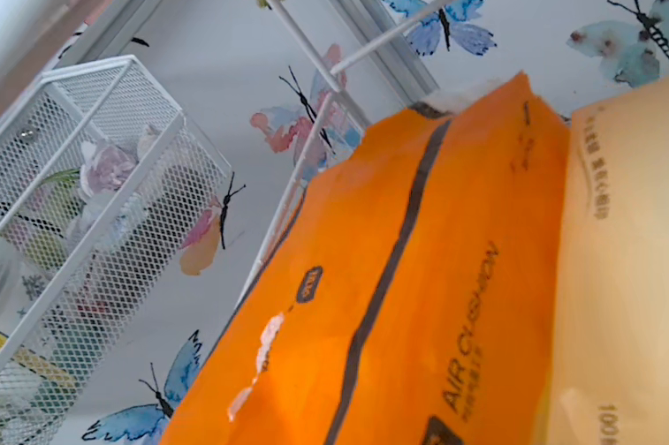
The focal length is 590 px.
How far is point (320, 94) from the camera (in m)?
0.679
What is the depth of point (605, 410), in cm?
12.0
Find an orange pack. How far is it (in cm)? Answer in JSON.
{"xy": [349, 442], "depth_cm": 10.8}
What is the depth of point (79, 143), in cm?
47.1
